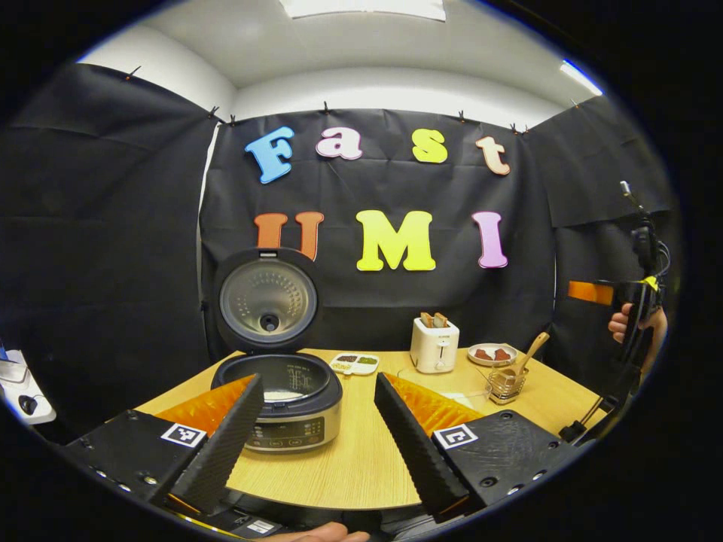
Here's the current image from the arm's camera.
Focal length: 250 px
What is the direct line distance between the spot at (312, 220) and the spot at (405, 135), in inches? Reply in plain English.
The distance from the spot at (312, 220) to the spot at (405, 135) is 25.7 in.
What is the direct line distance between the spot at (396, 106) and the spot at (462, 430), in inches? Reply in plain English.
The distance from the spot at (396, 106) to the spot at (462, 430) is 57.3 in.
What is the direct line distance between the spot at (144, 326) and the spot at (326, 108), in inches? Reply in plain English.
The distance from the spot at (144, 326) to the spot at (326, 108) is 57.2 in.
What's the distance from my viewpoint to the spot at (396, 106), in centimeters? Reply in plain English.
Relative to the camera, the spot at (396, 106) sits at a depth of 101.7 cm.
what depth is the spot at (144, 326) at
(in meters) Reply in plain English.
Along the camera's viewing axis, the spot at (144, 326) is 0.624 m out.
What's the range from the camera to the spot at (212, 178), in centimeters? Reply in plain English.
In this image, the depth of the spot at (212, 178) is roughly 92.1 cm.
